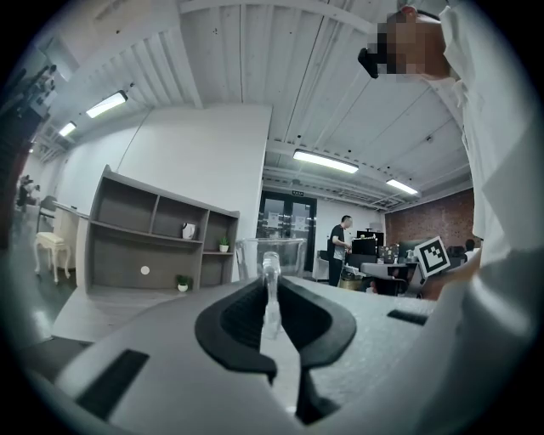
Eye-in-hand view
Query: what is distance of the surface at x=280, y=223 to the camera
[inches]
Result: 158.2 in
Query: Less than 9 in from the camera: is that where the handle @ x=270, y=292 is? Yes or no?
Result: yes
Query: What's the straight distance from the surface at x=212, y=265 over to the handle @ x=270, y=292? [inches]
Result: 38.4 in
